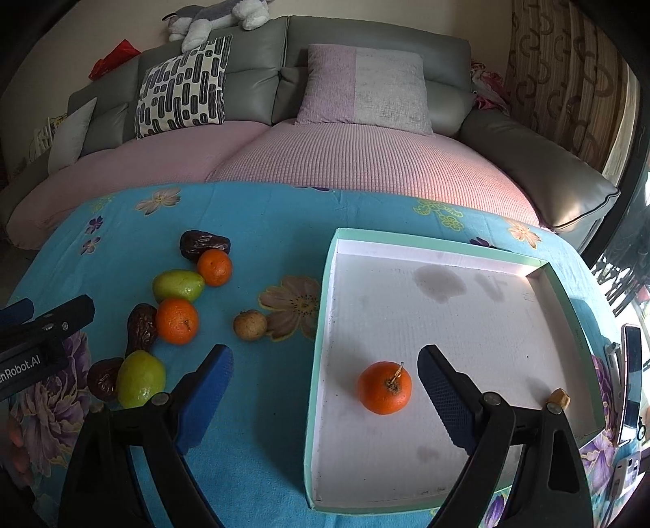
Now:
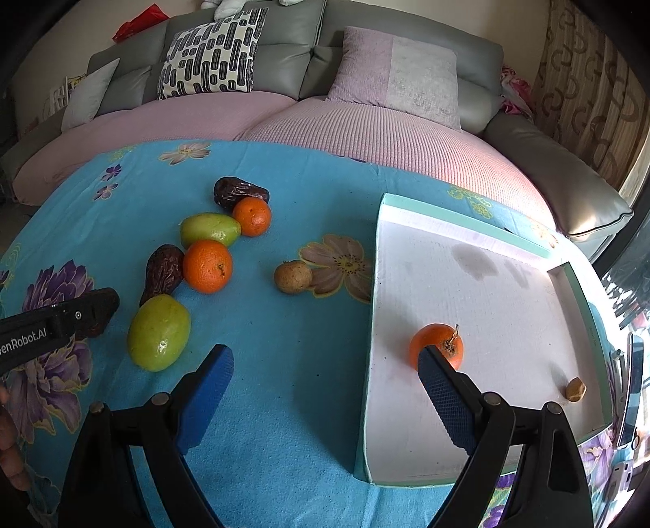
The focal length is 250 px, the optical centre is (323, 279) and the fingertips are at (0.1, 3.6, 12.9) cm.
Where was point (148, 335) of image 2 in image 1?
[130, 385]
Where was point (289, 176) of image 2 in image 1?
[252, 216]
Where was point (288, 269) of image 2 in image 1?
[242, 320]
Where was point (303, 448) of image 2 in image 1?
[265, 476]
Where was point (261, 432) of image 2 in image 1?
[229, 463]
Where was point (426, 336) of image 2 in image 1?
[370, 376]
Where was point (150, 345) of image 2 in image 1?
[132, 393]
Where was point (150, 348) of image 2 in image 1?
[132, 395]
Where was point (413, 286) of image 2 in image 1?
[368, 321]
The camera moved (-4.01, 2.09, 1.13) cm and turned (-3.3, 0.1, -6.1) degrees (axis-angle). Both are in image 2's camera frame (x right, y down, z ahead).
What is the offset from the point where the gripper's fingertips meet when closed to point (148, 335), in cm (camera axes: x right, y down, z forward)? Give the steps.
Match in image 1: (130, 385)
Lens distortion: too large to triangulate
Estimated depth: about 11.7 cm
Right of the camera: about -10.2 cm
Down from the camera: about 3.3 cm
From the fingertips = (right, down, depth) - fingertips = (-10.2, 3.3, 11.7) - (0.1, 3.6, 12.9) = (-10.3, -0.3, -1.2) cm
Between the fingers? no
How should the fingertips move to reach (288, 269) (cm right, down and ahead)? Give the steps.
Match in image 1: (242, 320)
Lens distortion: too large to triangulate
Estimated depth: about 17.2 cm
Right of the camera = (x - centre x) * depth / focal length = (288 - 323) * 17.2 / 250 = -2.4 cm
Down from the camera = (y - centre y) * depth / focal length = (269 - 279) * 17.2 / 250 = -0.7 cm
From the fingertips = (right, down, depth) - fingertips = (-2.4, -0.7, 17.2) - (0.1, 3.6, 12.9) = (-2.5, -4.3, 4.3) cm
Between the fingers? no
